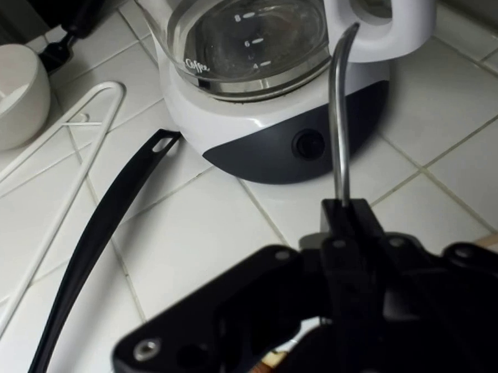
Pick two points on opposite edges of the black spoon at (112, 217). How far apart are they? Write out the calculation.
Physical size: about 19.6 cm
Endpoints: (35, 352), (163, 129)
Size in the image = sqrt((163 - 35)^2 + (352 - 129)^2) = 257 px
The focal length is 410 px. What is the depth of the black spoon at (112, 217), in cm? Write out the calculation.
Distance = focal length * physical size / size in the image = 410 * 19.6 / 257 = 31.3 cm
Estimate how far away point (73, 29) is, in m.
0.49
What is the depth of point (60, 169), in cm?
38.7
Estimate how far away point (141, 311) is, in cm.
28.8
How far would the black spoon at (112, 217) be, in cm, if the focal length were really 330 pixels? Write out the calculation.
Distance = focal length * physical size / size in the image = 330 * 19.6 / 257 = 25.2 cm
